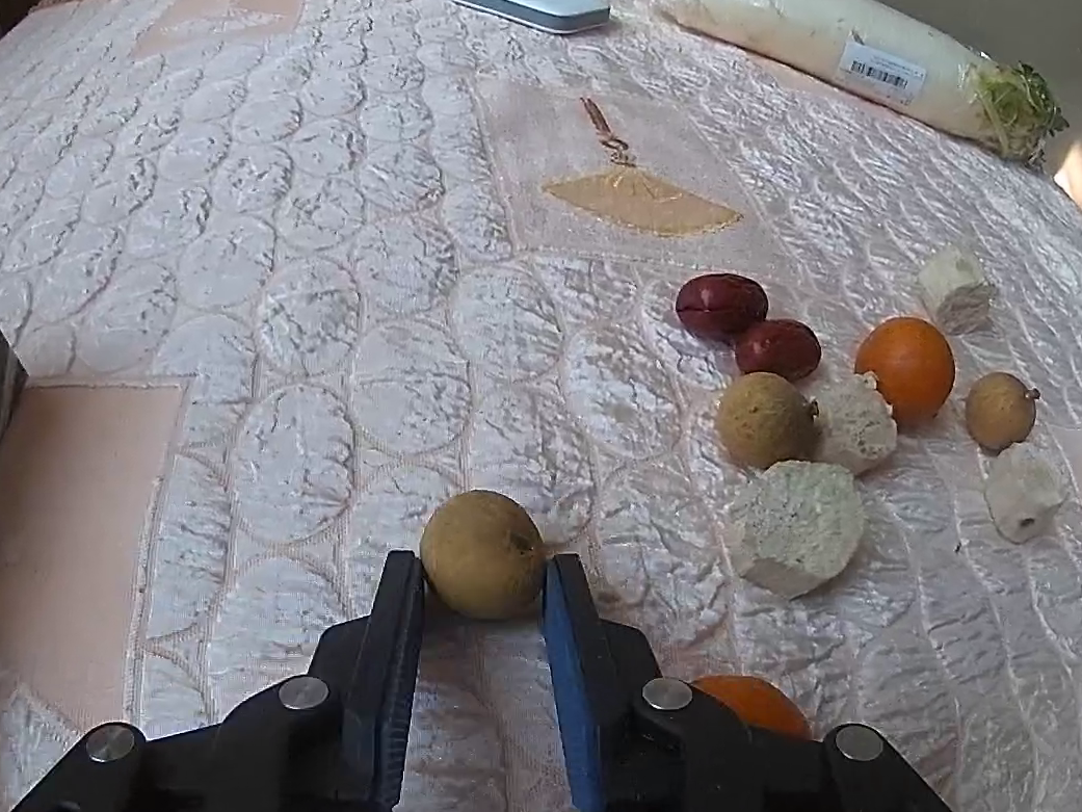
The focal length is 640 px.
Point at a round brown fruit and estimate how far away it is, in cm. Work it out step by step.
Pixel: (483, 551)
Edge pixels: (469, 618), (495, 491)
Size in the image = sqrt((495 - 469)^2 + (618 - 491)^2) = 130 px
Real size: about 2.5 cm
Depth = focal length * real size / size in the image = 640 * 2.5 / 130 = 12.3 cm
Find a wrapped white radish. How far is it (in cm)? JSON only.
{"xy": [821, 31], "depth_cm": 30.0}
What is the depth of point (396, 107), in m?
0.24
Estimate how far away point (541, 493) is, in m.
0.14
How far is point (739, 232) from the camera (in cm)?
21.7
